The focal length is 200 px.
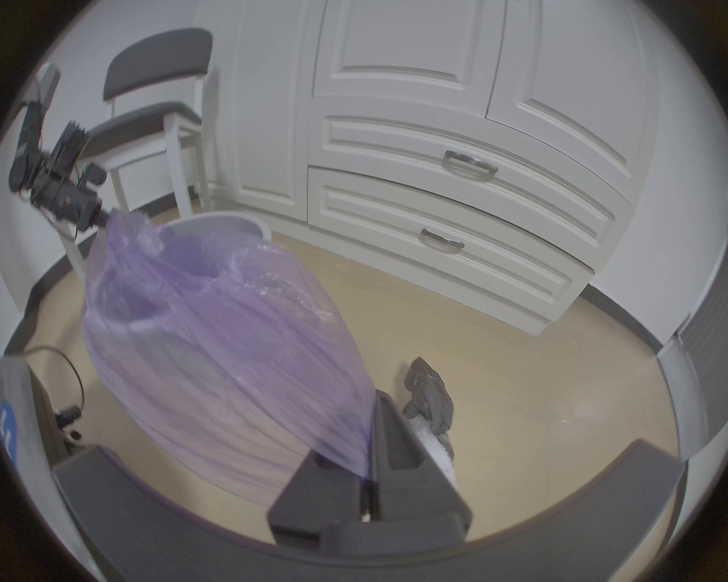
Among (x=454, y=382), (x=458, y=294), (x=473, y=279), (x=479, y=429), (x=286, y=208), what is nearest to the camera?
(x=479, y=429)

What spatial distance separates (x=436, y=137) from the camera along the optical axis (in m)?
0.320

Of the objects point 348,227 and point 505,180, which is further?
point 348,227

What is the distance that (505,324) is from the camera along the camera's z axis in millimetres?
499

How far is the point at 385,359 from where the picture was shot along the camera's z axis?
14.83 inches

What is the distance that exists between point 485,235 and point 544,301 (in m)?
0.246

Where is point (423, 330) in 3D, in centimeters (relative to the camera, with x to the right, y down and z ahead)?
(14.2, 9.1, 44.7)

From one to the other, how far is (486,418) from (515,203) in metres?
0.430

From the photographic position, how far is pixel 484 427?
0.283m

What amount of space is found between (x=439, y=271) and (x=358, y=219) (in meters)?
0.260

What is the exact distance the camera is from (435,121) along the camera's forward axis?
0.301m

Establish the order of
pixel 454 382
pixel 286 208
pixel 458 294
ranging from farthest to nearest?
pixel 286 208 → pixel 458 294 → pixel 454 382

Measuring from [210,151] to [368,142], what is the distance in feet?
2.357

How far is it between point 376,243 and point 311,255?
219mm

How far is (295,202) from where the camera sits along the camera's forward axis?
0.568 m

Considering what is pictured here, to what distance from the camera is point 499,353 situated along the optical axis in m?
0.417

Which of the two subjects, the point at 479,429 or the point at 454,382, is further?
the point at 454,382

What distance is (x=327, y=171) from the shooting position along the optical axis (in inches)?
18.33

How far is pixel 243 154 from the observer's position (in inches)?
20.91

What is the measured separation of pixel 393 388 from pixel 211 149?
1050 millimetres

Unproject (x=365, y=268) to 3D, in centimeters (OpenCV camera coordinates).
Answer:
(0.7, -6.9, 59.5)

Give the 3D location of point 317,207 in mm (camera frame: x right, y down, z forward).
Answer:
(-136, -247, 547)

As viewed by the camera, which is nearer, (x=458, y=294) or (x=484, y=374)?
(x=484, y=374)
